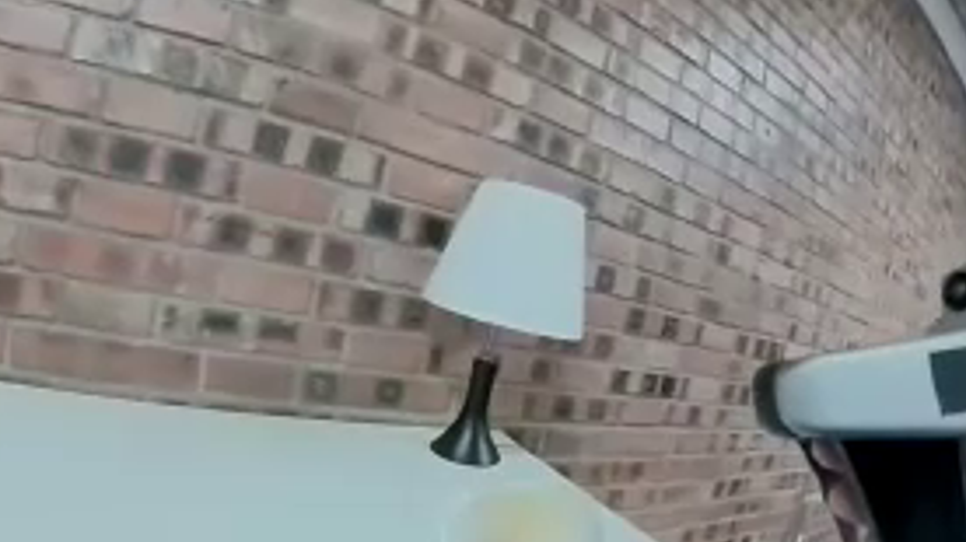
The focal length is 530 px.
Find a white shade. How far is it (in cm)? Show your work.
Location: (516, 267)
Edge pixels: (501, 323), (536, 192)
Size in pixels = sqrt((536 - 501)^2 + (323 - 192)^2) = 136 px
Real size: about 16.5 cm
Distance = focal length * real size / size in pixels = 530 * 16.5 / 136 = 64.3 cm
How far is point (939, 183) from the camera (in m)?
1.825
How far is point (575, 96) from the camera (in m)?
0.843
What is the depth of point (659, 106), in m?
0.945
